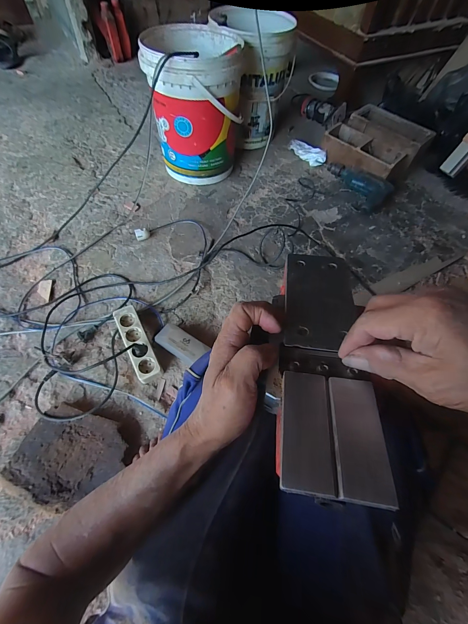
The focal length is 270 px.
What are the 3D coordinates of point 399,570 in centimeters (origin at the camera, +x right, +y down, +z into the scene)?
(17.0, 26.5, 28.2)

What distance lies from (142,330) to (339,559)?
581 mm

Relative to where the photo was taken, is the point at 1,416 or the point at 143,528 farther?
the point at 1,416

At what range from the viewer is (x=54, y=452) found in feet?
1.86

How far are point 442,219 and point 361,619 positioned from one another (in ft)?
3.74

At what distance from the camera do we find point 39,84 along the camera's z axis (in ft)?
4.59

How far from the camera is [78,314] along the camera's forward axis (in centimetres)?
75.5

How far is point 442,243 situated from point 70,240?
1.24 metres

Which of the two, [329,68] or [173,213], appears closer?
[173,213]

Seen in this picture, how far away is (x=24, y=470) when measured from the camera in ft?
1.79

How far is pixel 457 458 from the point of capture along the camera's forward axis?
1.914ft

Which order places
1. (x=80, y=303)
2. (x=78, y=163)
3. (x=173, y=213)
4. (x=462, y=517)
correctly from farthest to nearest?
1. (x=78, y=163)
2. (x=173, y=213)
3. (x=80, y=303)
4. (x=462, y=517)

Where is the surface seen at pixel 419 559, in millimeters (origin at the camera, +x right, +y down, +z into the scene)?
(346, 461, 513)

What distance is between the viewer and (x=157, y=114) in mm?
872

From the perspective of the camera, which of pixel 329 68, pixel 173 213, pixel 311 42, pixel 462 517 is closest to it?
pixel 462 517

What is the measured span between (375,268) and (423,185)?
531 mm

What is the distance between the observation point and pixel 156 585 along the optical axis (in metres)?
0.28

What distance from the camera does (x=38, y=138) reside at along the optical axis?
45.71 inches

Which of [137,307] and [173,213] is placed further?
[173,213]

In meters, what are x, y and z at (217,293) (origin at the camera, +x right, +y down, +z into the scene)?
(-0.047, -0.054, 0.798)

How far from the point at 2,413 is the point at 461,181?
5.430 ft

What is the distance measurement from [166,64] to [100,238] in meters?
0.51

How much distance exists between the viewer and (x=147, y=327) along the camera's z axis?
745 mm
